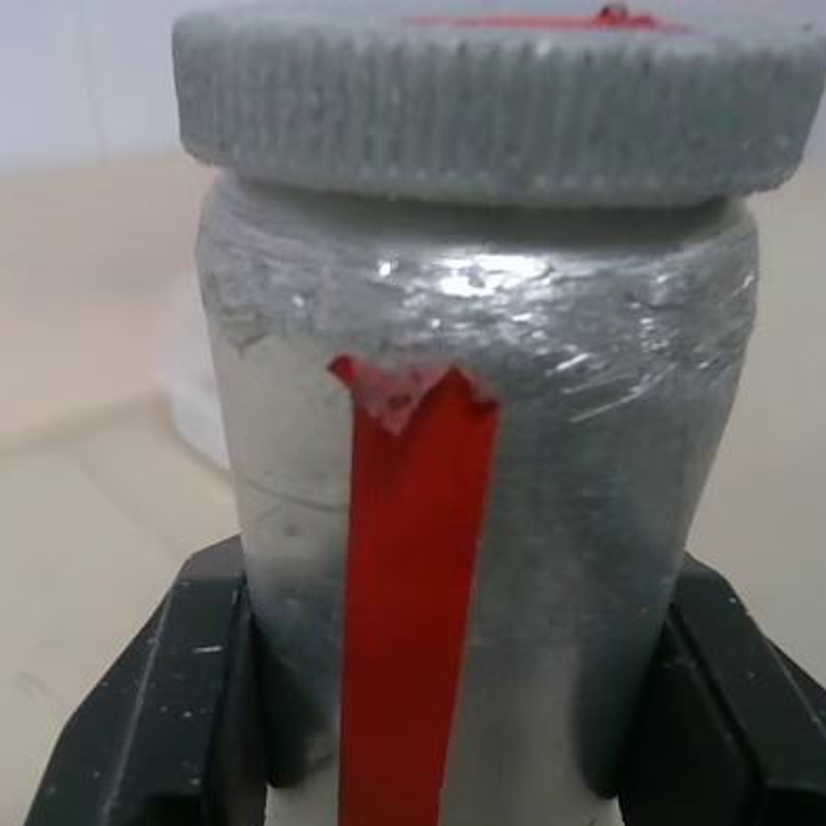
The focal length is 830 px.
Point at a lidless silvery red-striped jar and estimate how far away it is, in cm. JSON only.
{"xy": [481, 242], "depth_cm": 5.6}
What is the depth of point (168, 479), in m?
0.228
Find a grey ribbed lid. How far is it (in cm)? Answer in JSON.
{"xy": [653, 124], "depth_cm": 5.2}
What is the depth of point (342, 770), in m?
0.071
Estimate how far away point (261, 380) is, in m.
0.063
